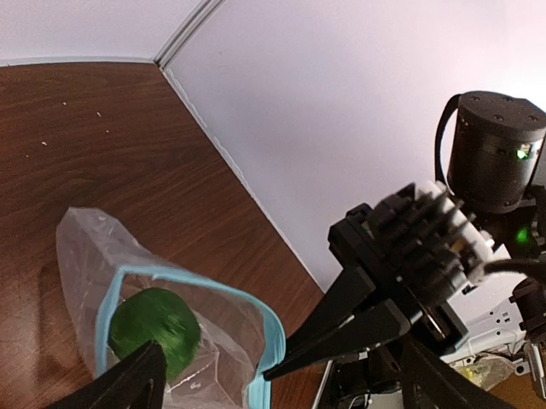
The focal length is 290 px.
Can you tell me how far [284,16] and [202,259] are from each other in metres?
0.478

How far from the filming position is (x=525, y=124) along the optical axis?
0.111 metres

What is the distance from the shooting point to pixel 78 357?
0.203 meters

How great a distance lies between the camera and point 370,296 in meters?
0.139

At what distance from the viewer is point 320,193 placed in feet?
1.863

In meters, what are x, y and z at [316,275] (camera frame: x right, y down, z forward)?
(0.081, 0.139, 0.623)

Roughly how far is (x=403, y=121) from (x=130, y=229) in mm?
476

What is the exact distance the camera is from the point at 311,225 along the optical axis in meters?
0.594

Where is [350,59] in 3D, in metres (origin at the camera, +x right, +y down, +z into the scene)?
(0.129, -0.285, 0.469)

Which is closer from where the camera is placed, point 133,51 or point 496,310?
point 496,310

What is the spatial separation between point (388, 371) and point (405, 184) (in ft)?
1.095

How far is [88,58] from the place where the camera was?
387mm

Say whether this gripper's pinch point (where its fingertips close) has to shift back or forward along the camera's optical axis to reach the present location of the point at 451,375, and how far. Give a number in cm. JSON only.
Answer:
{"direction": "back", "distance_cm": 2.9}

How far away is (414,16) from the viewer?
1.314ft

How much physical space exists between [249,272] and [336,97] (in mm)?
351

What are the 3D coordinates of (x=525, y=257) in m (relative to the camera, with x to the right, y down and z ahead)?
(0.183, 0.033, 0.159)

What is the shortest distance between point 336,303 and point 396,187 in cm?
42.9

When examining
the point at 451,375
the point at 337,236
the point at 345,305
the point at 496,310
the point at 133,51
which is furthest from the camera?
the point at 133,51

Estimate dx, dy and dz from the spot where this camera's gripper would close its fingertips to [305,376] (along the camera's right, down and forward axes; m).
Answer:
(0.041, 0.216, 0.328)

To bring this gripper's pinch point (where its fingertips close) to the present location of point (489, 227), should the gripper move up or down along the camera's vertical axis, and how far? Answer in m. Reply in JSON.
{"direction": "up", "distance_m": 0.043}

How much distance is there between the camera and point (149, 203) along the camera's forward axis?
37.0 cm

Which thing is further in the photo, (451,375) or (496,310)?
(496,310)

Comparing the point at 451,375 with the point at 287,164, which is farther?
the point at 287,164

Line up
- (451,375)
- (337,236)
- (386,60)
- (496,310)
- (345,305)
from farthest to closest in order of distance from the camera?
(386,60)
(496,310)
(337,236)
(345,305)
(451,375)

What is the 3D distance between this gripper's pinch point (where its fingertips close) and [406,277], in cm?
7.7

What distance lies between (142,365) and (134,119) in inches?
17.54

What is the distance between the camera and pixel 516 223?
0.543 feet
